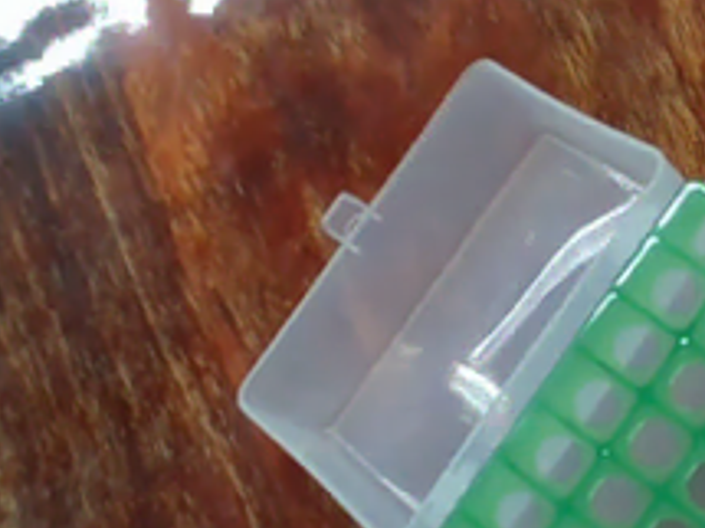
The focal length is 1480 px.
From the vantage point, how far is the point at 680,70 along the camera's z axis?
1.635 feet

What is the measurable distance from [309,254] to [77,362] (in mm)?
92

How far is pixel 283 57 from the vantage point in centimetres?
54.4

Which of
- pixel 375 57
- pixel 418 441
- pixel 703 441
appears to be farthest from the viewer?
pixel 375 57

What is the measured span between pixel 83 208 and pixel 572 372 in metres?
0.26

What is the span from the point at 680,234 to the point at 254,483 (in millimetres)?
218

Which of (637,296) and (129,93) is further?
(129,93)

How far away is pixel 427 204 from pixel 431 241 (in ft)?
0.04

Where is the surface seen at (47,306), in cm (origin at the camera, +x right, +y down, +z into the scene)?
(-10.7, 1.6, 55.4)

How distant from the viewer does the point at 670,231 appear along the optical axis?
0.35 metres

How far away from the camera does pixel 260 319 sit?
0.53m

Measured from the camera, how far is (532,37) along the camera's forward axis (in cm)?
51.6

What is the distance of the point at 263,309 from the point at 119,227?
6.2 centimetres

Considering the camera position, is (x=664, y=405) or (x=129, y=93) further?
(x=129, y=93)

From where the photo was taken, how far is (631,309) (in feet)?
1.15

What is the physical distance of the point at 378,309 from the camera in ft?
1.49

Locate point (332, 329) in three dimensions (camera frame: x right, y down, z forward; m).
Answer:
(-0.006, 0.020, 0.450)

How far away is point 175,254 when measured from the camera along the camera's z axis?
1.782ft

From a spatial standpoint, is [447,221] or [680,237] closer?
[680,237]

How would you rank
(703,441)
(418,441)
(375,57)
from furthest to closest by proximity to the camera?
(375,57) > (418,441) > (703,441)

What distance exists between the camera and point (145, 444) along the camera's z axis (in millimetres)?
534

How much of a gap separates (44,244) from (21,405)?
0.190 ft

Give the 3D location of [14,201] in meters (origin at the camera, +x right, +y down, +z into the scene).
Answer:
(-0.119, -0.022, 0.566)
